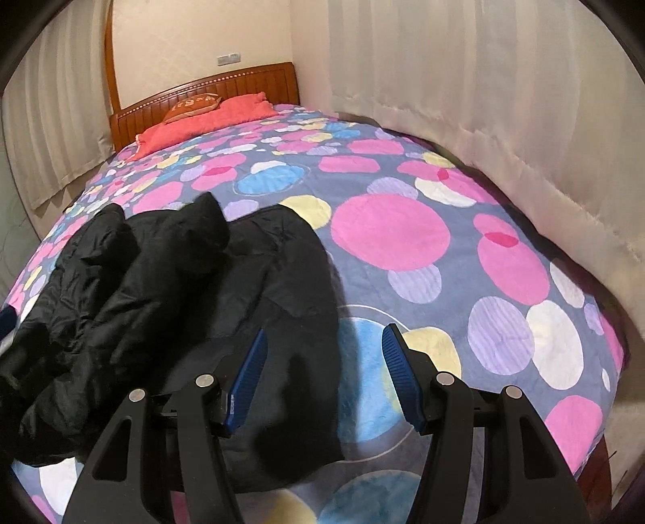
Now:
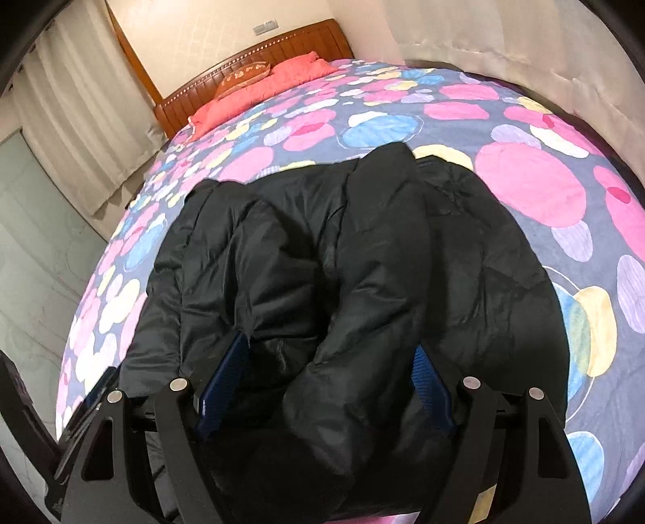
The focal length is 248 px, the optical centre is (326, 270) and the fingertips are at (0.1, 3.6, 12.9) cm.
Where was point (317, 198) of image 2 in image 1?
[154, 237]
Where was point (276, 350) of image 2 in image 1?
[82, 333]
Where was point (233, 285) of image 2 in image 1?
[85, 289]
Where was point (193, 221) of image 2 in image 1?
[79, 238]
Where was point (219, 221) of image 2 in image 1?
[90, 244]
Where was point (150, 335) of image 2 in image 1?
[40, 312]
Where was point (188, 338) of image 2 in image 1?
[56, 318]
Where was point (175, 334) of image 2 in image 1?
[50, 313]
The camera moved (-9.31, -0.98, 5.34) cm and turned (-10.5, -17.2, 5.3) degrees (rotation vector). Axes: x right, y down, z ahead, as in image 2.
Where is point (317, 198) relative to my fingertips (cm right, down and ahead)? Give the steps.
Match in image 1: (154, 237)
Lens distortion: too large to triangulate
Depth by eye ≈ 16.6 cm
Right of the camera ≈ -0.7 cm
Down from the camera ≈ -5.0 cm
From the fingertips = (right, down, depth) - fingertips = (-0.7, -5.0, 16.6) - (0.1, 3.6, 12.9) = (-0.8, -8.6, 3.7) cm
Is that point where the fingertips would close? no
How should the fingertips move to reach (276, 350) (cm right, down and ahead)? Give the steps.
Match in image 1: (82, 333)
Lens distortion: too large to triangulate
Depth by eye ≈ 11.1 cm
Right of the camera ≈ -2.4 cm
Down from the camera ≈ 3.7 cm
From the fingertips = (right, down, depth) - fingertips = (-2.4, 3.7, 11.1) - (0.1, 3.6, 12.9) = (-2.5, 0.1, -1.8) cm
Is that point where the fingertips would close? maybe
